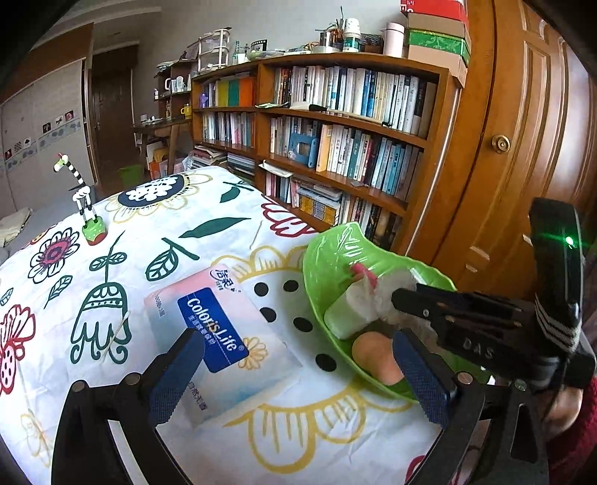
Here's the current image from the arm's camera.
> Compute the depth of the point at (215, 144) in camera coordinates. In inches, please. Return JSON.
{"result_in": 50.9}
> The point at (112, 207) closer than 6 in to the lens? Return JSON.
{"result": false}
> What distance is the point at (251, 94) from the camera at (inches)? Return JSON.
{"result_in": 39.3}
> Tell me the distance from the camera to the point at (122, 319). In inches, please. Return JSON.
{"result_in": 7.7}
> From the camera's viewpoint, is the point at (178, 99) closer in than the point at (205, 408)? Return JSON.
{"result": false}
> Give me the range from the camera to the point at (471, 318). In inches, please. Return JSON.
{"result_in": 4.4}
> Give an estimate of the distance between the point at (112, 207) and the point at (205, 408). In inches, please. Return JSON.
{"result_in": 17.6}
> The point at (122, 319) to the point at (471, 318), how far (inches)? Return JSON.
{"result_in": 12.5}
